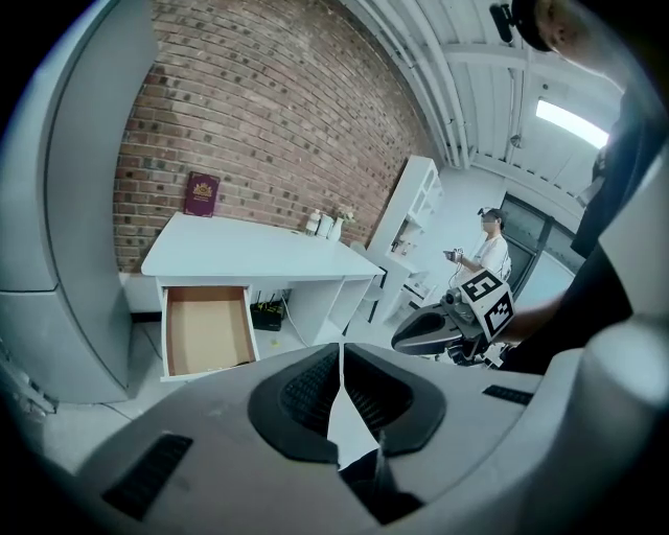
> depth from camera for the surface at (304,232)
(Unit: cm)
117
> Depth reading at the red book, in cm? If it isn't there, say "skip".
61
> Point to any drawer, then give the depth in cm. If it isn't there, say "skip".
(207,331), 46 cm
